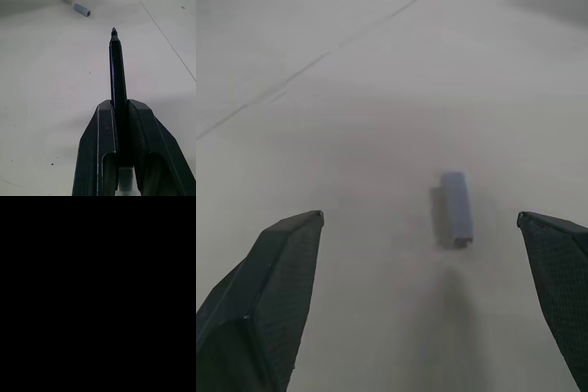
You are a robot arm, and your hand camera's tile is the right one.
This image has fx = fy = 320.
Query: In this picture, how far from the camera is the cap near (454,209)? (in cm)
Result: 14.5 cm.
Query: In this picture, how far from the camera is the spot at (532,263)? (in cm)
Result: 9.3 cm.
Query: In this picture, how far from the camera is the spot at (416,194)? (in cm)
Result: 15.4 cm.
Query: In this picture, how far from the camera is the spot at (449,188)? (in cm)
Result: 15.5 cm.
